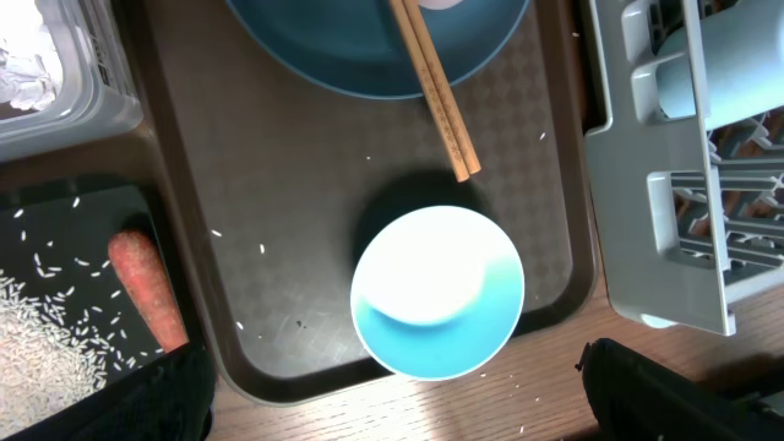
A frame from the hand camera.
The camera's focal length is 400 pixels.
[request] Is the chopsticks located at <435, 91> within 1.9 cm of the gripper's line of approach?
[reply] no
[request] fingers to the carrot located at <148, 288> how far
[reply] 22.1 cm
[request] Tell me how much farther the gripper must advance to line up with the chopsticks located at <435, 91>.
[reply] 17.7 cm
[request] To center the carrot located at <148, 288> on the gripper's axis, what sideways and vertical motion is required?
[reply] 15.6 cm left / 7.7 cm down
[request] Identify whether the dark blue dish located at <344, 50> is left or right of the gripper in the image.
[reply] left
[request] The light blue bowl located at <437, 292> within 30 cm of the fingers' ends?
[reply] yes
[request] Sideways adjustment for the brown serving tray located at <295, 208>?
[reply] 7.1 cm left
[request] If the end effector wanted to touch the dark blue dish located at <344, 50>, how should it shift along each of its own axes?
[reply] 3.5 cm left / 5.7 cm up / 23.1 cm forward
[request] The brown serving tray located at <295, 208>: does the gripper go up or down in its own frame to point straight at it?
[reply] down
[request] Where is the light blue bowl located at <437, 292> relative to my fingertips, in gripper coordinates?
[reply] 3.4 cm right / 11.4 cm down / 18.4 cm forward
